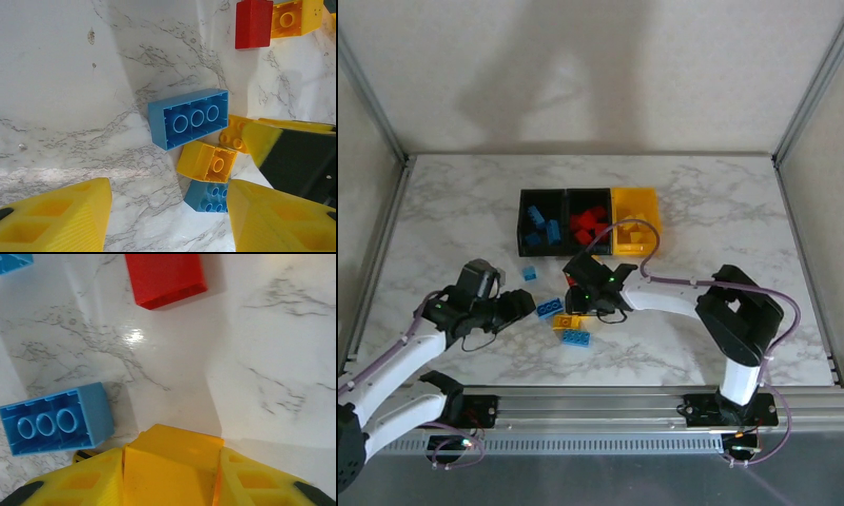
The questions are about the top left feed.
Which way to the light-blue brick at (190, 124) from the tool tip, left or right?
Right.
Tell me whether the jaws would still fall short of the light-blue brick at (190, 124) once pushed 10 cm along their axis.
Nope.
